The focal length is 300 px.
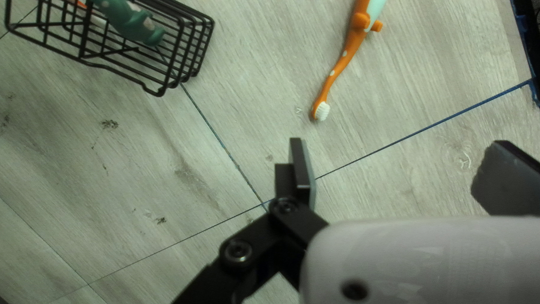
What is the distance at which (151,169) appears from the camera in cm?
36.7

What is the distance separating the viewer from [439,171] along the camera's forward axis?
33.8 centimetres

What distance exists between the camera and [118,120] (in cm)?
34.5

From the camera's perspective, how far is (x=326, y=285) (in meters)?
0.07

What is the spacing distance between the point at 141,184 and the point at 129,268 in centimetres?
14.6

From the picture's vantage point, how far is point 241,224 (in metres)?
0.39

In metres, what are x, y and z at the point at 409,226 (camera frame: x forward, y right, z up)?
(0.079, 0.037, -0.020)

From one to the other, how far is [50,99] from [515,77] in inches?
19.17

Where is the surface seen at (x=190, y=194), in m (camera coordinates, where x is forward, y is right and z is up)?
(0.377, -0.096, -0.053)

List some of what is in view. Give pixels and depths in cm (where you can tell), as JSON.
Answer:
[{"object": "orange toothbrush", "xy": [344, 59], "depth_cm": 29.4}, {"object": "green handle", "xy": [132, 25], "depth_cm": 22.3}, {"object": "holder", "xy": [194, 48]}]

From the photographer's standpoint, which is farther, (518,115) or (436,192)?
(436,192)

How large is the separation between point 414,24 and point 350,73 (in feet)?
0.23

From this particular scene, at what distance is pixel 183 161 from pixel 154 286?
21.6cm

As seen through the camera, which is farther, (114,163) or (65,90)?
(114,163)

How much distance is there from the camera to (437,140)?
32.4 cm

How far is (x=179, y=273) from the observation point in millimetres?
432

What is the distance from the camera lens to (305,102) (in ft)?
1.05

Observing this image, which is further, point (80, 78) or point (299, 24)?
point (80, 78)
